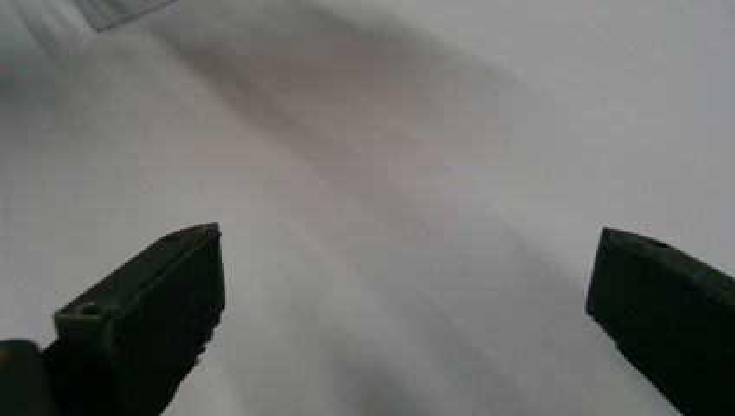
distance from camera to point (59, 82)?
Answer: 10 in.
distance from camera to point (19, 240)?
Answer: 7 in.
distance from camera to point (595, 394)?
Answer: 5 in.
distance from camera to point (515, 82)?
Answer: 8 in.
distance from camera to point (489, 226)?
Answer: 6 in.
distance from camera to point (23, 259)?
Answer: 7 in.
